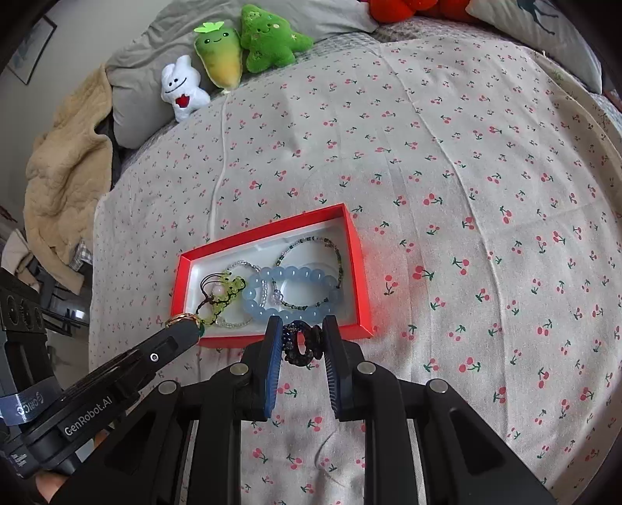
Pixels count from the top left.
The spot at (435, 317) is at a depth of 16.8 cm.
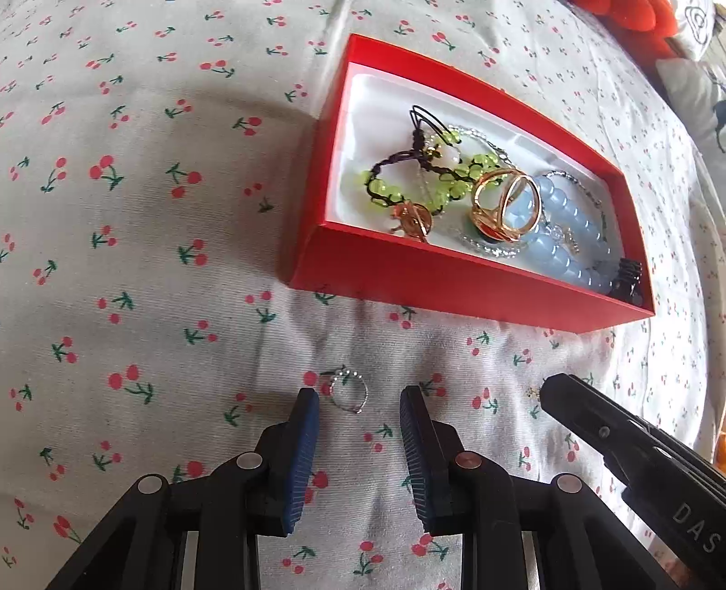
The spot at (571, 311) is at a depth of 13.7 cm.
